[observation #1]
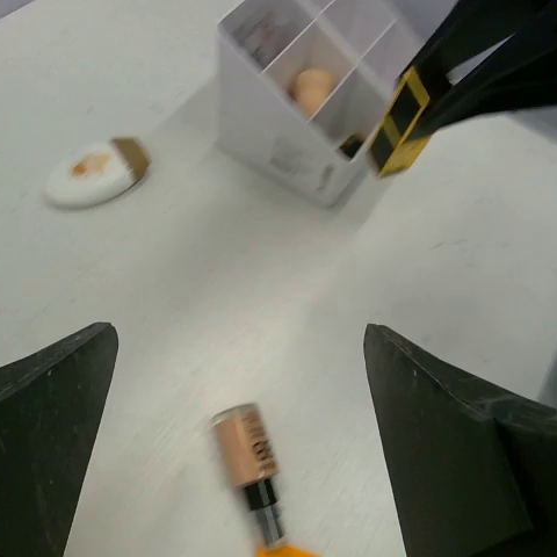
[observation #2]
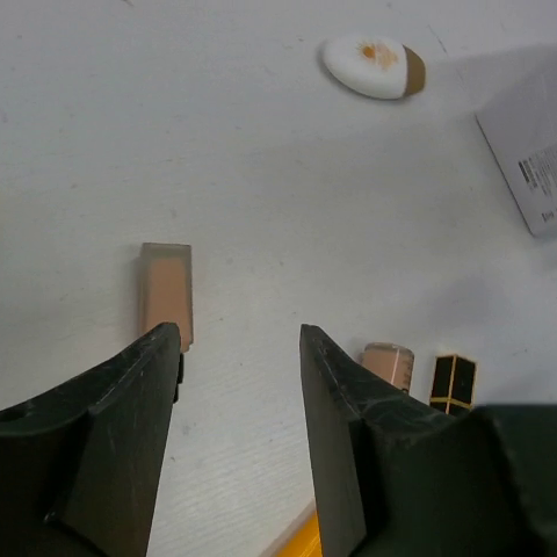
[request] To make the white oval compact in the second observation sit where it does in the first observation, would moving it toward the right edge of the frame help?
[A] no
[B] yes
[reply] [A]
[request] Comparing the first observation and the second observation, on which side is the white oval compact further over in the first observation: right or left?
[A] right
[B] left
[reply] [B]
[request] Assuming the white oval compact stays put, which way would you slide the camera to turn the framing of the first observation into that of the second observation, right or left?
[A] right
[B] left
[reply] [B]
